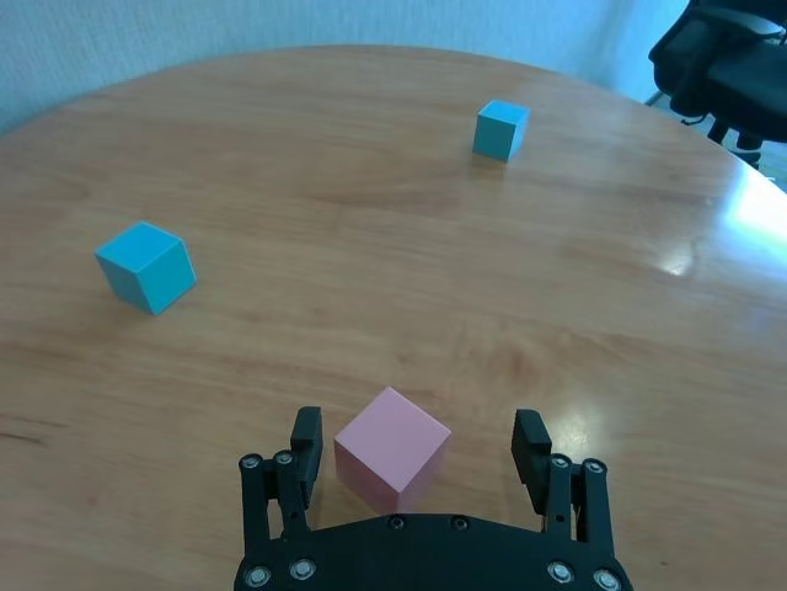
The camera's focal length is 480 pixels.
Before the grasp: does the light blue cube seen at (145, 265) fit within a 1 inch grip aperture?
no
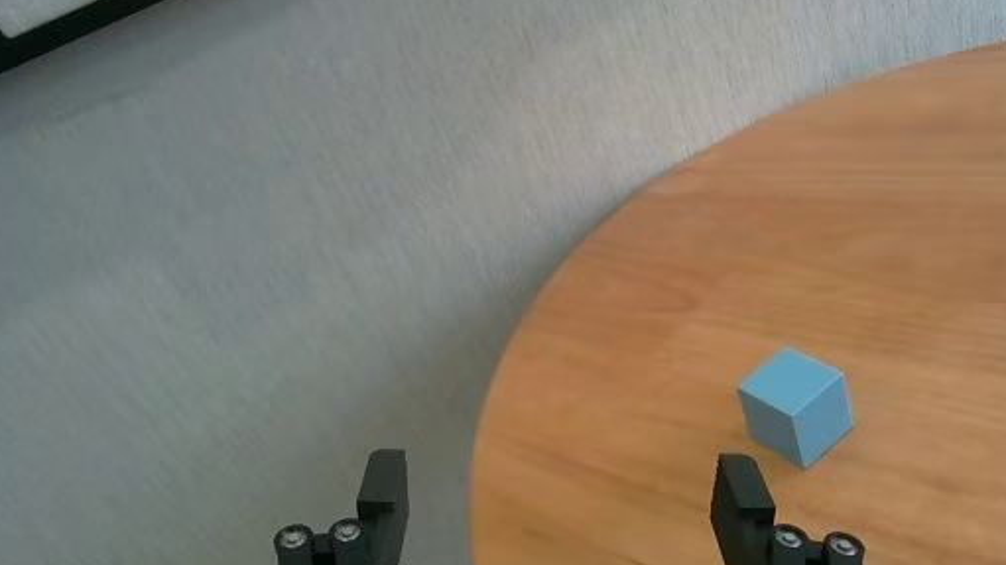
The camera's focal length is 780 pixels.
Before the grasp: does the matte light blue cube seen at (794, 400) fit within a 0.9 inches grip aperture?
no
